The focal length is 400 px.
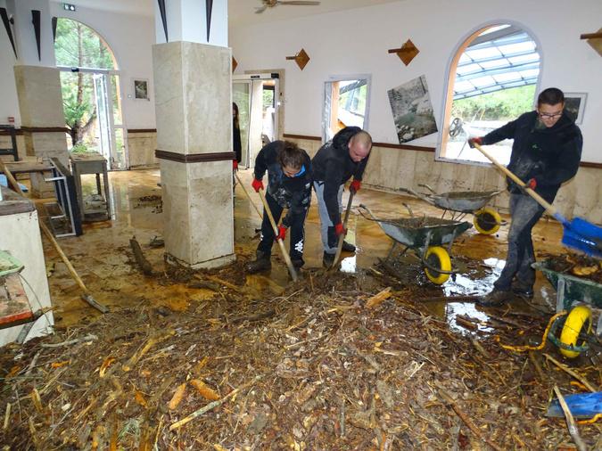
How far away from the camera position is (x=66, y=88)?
10.3 meters

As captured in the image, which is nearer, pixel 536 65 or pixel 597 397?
pixel 597 397

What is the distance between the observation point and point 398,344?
8.07 feet

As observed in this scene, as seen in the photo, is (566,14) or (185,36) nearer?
(185,36)

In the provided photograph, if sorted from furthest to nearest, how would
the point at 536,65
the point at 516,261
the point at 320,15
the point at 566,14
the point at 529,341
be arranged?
the point at 320,15
the point at 536,65
the point at 566,14
the point at 516,261
the point at 529,341

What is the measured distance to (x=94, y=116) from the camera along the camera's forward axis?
34.9 feet

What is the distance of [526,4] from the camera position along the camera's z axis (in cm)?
623

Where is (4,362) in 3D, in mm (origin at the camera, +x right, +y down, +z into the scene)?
(-1832, 845, 2438)

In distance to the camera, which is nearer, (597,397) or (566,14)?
(597,397)

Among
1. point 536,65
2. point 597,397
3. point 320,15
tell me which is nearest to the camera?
point 597,397

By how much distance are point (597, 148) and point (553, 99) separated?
3.85 metres

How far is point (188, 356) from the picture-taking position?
2330mm

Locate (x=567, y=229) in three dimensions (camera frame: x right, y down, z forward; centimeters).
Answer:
(216, 3, 320)

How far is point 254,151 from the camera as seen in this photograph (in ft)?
36.8

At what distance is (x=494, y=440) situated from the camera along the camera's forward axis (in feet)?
6.37

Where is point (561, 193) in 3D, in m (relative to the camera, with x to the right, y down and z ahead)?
(4.19, -0.51, 6.36)

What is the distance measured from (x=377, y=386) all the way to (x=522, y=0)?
681cm

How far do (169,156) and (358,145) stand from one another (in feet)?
6.04

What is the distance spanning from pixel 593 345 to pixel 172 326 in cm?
293

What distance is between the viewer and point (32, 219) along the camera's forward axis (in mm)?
2539

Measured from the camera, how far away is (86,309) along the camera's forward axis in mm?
3340

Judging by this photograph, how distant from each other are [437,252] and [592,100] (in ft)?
13.7

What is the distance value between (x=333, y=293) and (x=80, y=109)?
10.3 metres
